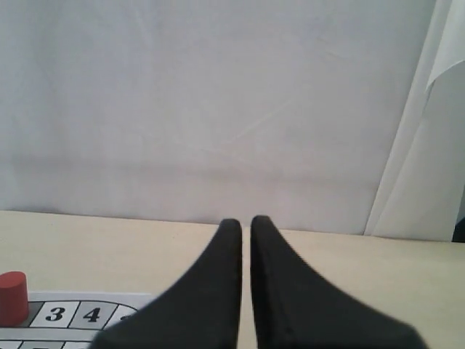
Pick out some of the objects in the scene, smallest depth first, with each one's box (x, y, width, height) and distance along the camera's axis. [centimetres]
- white numbered board: [0, 292, 155, 57], 44.9 cm
- white curtain: [0, 0, 450, 239], 67.7 cm
- white curtain: [365, 0, 100, 241], 71.5 cm

